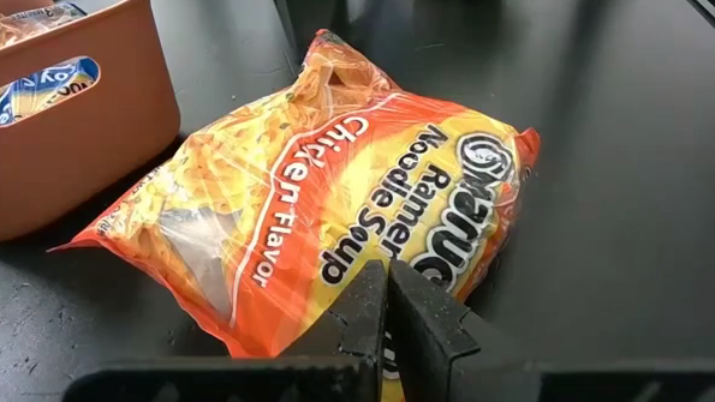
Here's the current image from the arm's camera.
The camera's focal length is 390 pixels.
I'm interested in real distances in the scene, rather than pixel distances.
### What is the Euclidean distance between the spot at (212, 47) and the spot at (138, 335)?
25.9 cm

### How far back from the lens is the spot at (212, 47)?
32.3 cm

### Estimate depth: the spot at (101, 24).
16.4 cm

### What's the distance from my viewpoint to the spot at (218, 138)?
13.5 cm

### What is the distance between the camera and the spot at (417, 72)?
25.6 cm

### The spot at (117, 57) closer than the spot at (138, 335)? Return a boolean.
False

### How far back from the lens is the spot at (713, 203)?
15.6 cm

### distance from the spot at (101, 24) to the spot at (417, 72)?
17.4 cm

